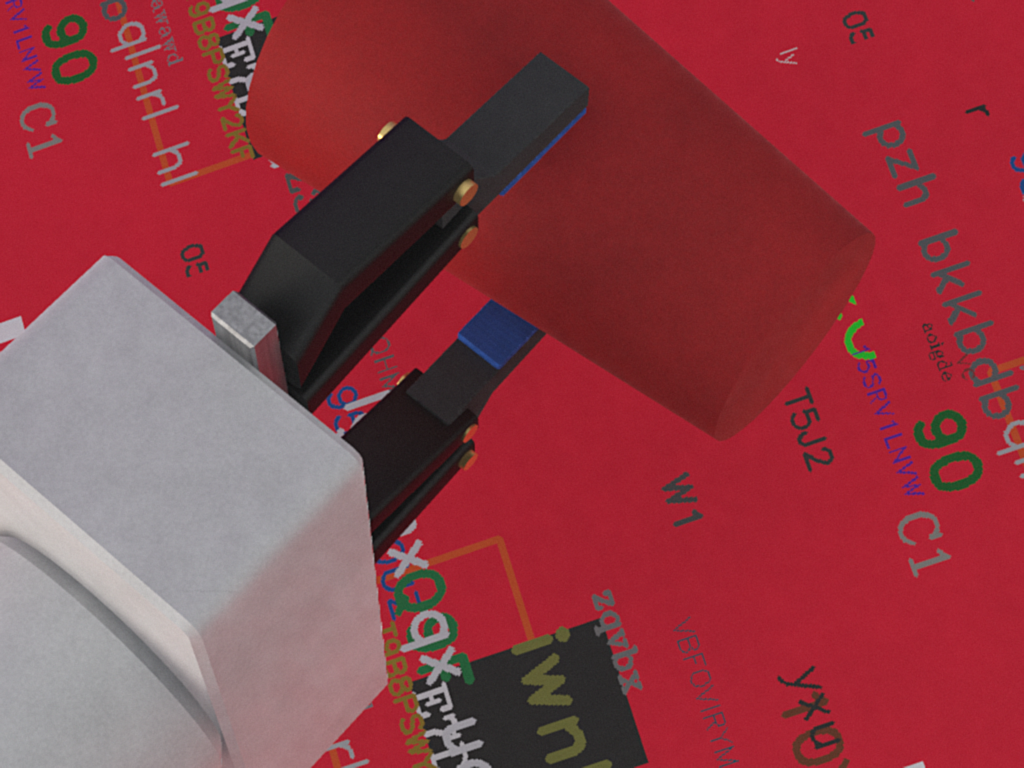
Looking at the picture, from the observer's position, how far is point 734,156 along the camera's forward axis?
16.72 inches

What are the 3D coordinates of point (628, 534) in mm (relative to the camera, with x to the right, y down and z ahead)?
(28, 36, 547)

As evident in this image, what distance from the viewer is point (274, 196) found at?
583mm

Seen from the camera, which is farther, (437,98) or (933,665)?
(933,665)

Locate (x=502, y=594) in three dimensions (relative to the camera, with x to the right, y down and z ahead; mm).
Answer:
(-2, 50, 548)

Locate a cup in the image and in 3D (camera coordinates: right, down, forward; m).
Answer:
[608, 211], at (0.018, -0.032, 0.420)

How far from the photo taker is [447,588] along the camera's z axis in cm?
55.0

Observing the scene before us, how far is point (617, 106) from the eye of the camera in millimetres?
424

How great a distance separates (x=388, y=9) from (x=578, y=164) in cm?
4.7

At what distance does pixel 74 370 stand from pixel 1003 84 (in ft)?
0.924

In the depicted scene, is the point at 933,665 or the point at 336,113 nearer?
the point at 336,113

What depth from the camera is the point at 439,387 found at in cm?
47.2

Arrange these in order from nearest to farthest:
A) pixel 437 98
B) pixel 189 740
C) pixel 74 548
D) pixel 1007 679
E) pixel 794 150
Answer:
pixel 74 548 → pixel 189 740 → pixel 437 98 → pixel 1007 679 → pixel 794 150

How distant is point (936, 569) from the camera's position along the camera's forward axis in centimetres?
53.4

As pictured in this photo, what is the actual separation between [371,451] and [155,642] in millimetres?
98

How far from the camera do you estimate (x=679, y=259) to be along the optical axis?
41.7 cm

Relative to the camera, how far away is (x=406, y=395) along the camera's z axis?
47.3cm

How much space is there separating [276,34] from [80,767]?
0.145 metres
